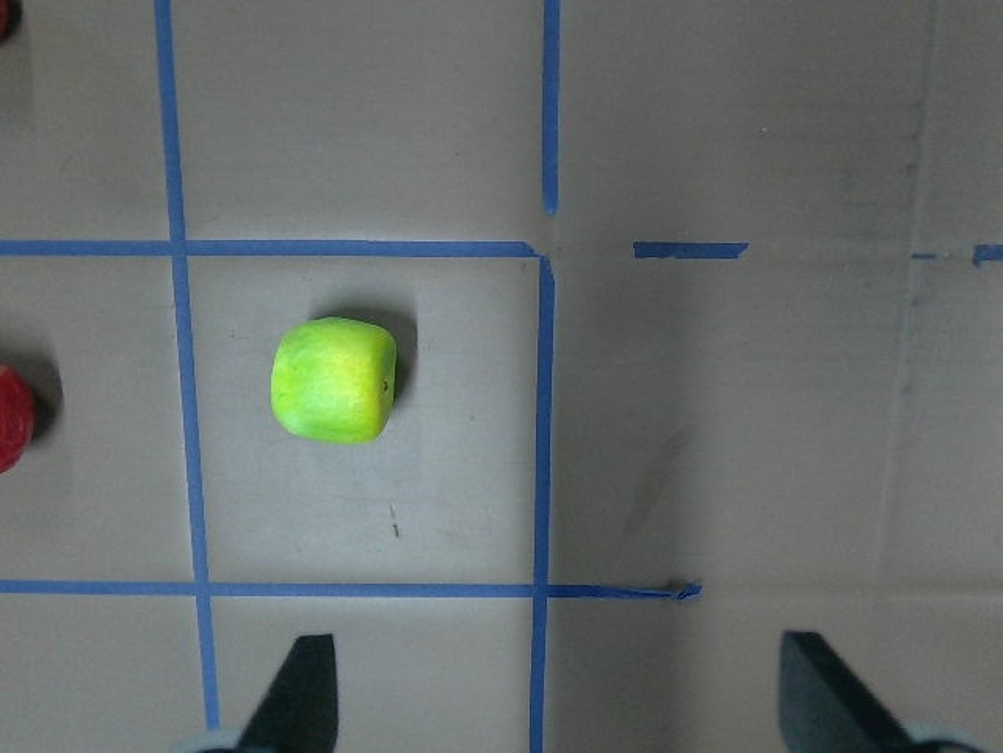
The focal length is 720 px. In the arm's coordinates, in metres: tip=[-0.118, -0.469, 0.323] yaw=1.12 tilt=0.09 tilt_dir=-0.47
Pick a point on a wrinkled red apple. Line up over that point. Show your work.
Wrinkled red apple: at (16, 392)
Where the gripper would land: (525, 369)
Error right in the picture ≈ -0.325 m
Error up in the picture ≈ -0.008 m
Picture right, in the arm's axes = (cos(yaw), sin(yaw)) = (cos(1.12), sin(1.12)) = (0.436, 0.900)
Picture up, in the arm's axes = (-sin(yaw), cos(yaw)) = (-0.900, 0.436)
Move = error right × picture right + error up × picture up = -0.325 × (0.436, 0.900) + (-0.008) × (-0.900, 0.436) = (-0.134, -0.296) m
New position = tip + move = (-0.118, -0.469) + (-0.134, -0.296) = (-0.252, -0.765) m
Distance to move = √((-0.134)² + (-0.296)²) = 0.325 m
Lined up to begin with (within 0.02 m)? 0.325 ≥ 0.02, so no
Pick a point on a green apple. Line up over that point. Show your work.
Green apple: at (333, 372)
Where the gripper would land: (525, 369)
Error right in the picture ≈ -0.112 m
Error up in the picture ≈ 0.011 m
Picture right, in the arm's axes = (cos(yaw), sin(yaw)) = (cos(1.12), sin(1.12)) = (0.436, 0.900)
Picture up, in the arm's axes = (-sin(yaw), cos(yaw)) = (-0.900, 0.436)
Move = error right × picture right + error up × picture up = -0.112 × (0.436, 0.900) + 0.011 × (-0.900, 0.436) = (-0.059, -0.096) m
New position = tip + move = (-0.118, -0.469) + (-0.059, -0.096) = (-0.177, -0.565) m
Distance to move = √((-0.059)² + (-0.096)²) = 0.113 m
Lined up to begin with (within 0.02 m)? 0.113 ≥ 0.02, so no
